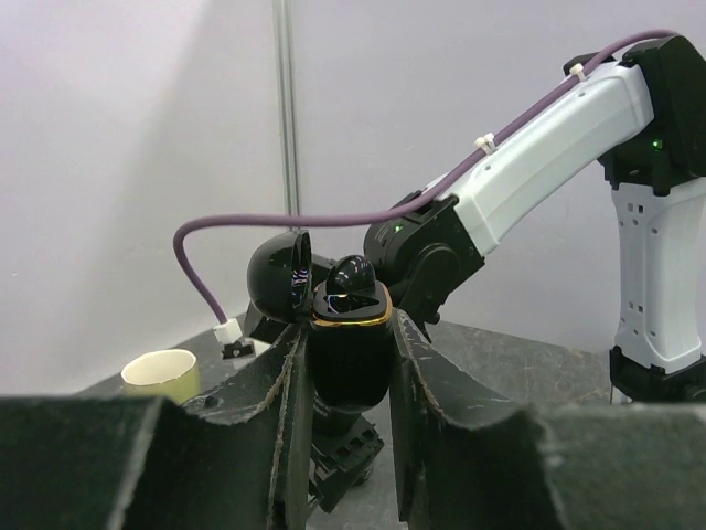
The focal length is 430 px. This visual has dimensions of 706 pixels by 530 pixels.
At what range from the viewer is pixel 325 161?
992mm

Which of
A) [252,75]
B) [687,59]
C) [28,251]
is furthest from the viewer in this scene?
[252,75]

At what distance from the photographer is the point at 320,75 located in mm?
942

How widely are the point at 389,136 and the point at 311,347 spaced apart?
0.83 meters

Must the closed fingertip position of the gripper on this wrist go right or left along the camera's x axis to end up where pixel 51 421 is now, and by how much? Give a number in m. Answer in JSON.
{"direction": "left", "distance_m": 0.022}

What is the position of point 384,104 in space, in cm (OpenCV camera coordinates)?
(5.1, -33.2, 88.3)

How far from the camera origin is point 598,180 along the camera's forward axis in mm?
718

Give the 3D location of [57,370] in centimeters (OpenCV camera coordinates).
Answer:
(-46.9, 16.1, 66.5)

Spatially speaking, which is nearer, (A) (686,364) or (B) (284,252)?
(B) (284,252)

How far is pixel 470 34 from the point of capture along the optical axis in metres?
0.77

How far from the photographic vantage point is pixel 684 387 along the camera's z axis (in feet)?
1.41

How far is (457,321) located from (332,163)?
0.45 m

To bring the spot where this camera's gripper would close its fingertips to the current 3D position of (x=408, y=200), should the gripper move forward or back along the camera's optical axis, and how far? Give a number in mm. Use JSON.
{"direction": "forward", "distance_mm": 215}

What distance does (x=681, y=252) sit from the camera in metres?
0.38

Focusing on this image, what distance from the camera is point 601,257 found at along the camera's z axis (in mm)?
747

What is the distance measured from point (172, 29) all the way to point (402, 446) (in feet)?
2.82

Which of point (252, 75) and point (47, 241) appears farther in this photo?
point (252, 75)

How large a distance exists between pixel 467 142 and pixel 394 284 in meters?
0.60

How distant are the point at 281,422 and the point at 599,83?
0.35 metres

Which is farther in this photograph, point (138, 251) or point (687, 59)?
point (138, 251)

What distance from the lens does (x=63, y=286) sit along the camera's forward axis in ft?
2.15

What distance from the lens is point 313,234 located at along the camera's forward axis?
1073mm

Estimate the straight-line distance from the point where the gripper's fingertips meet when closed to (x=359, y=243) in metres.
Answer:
0.86

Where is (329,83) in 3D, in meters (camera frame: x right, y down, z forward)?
(-0.065, -0.398, 0.936)

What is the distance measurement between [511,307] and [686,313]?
446mm

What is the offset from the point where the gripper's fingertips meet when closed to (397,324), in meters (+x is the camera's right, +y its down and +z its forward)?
(0.013, -0.001, -0.016)

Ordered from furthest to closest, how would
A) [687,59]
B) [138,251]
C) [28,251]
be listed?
[138,251] → [28,251] → [687,59]
